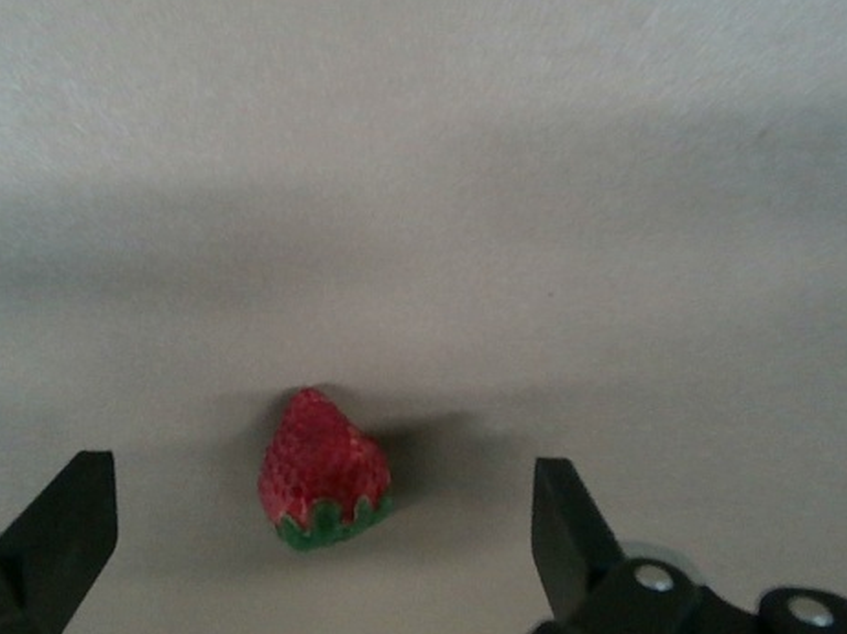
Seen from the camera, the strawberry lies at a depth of 0.159 meters.
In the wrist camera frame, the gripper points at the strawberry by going up.
